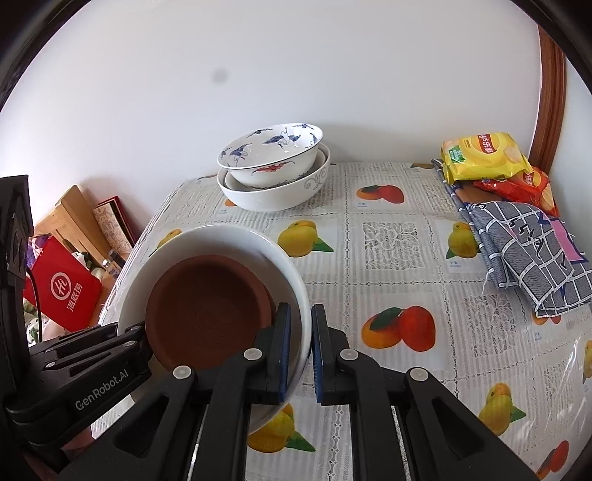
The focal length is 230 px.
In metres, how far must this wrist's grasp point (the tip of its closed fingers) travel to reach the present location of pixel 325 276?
0.15

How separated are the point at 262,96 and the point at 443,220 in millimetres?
401

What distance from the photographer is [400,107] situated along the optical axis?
0.36 meters

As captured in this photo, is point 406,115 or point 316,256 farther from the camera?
point 406,115

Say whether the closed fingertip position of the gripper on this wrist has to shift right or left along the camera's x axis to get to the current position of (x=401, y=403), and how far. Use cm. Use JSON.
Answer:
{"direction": "right", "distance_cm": 3.4}

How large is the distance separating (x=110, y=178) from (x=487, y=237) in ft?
3.10

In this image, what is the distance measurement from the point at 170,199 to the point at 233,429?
1.822ft

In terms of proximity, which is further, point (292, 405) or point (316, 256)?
point (316, 256)

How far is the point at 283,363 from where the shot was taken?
77 millimetres

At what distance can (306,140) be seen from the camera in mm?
384

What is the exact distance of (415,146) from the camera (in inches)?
16.21

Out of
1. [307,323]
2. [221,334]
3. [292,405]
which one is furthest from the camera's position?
[292,405]

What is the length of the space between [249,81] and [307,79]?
11.3 cm

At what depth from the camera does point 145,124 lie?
16.01 inches

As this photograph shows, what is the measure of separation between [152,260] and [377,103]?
454mm

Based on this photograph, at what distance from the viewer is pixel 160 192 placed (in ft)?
1.84

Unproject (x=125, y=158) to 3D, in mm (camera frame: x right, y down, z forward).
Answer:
(-509, -273, 475)

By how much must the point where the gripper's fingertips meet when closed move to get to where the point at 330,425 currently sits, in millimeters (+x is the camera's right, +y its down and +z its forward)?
(27, 127, 39)

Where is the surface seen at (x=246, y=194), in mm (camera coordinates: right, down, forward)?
(-77, -82, 307)

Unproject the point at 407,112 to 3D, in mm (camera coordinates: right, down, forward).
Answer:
(217, -284, 363)

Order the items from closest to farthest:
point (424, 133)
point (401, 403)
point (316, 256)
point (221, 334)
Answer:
1. point (401, 403)
2. point (221, 334)
3. point (316, 256)
4. point (424, 133)

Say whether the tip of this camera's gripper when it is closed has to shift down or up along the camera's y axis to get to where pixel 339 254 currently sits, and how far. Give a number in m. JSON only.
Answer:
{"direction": "up", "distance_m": 0.034}

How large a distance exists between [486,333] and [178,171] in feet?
2.28

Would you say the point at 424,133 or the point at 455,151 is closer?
the point at 455,151

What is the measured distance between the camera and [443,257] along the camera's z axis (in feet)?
0.87

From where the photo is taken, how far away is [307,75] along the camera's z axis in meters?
0.34

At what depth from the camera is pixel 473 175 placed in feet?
0.99
